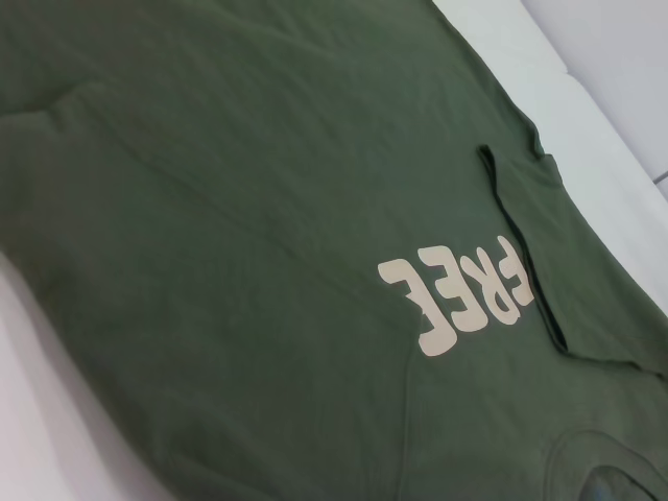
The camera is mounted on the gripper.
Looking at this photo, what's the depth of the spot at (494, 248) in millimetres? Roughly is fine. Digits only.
408
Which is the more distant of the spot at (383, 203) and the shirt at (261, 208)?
spot at (383, 203)
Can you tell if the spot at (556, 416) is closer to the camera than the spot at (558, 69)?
yes
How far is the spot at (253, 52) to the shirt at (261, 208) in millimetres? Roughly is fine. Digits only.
116
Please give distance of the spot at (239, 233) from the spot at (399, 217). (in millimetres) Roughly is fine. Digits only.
121
